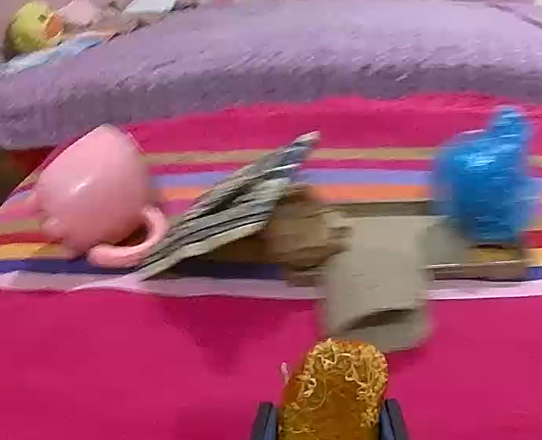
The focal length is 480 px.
Input: what is distance of the pink cup to the camera
(in centimetres) Tell me briefly.
Output: Close to 29.4 centimeters.
Input: Determine whether the point at x=9, y=174 is positioned at a distance of less than 200 centimeters from the camera.
Output: yes
Input: closest to cam between the crumpled blue plastic bag and the point at x=196, y=262? Tell me briefly.
Output: Looks like the crumpled blue plastic bag.
Input: Quick sanity check: the point at x=185, y=200 more than 78 centimeters out from the camera?
Output: no
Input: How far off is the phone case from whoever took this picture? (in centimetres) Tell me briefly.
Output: I can't spot any phone case.
